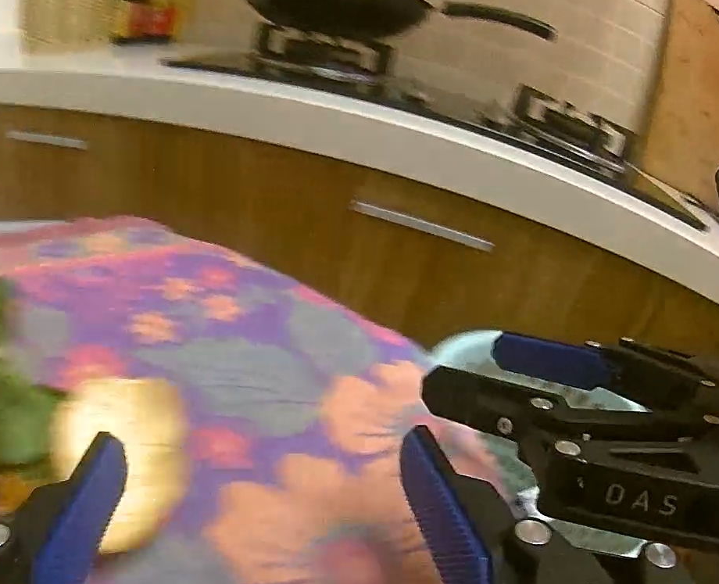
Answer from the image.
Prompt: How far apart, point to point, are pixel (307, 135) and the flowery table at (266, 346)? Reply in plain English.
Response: Looks like 10.1 in.

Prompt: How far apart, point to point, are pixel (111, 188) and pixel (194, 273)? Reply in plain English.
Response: Looks like 11.8 in.

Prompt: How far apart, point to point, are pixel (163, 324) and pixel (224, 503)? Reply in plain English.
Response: Looks like 5.2 in.

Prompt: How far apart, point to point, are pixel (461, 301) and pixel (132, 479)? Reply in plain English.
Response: Looks like 17.0 in.

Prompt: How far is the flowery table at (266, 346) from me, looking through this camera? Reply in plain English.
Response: Looks like 11.3 in.

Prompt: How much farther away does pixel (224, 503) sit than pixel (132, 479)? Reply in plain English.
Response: Pixel (224, 503) is 1.2 in farther back.

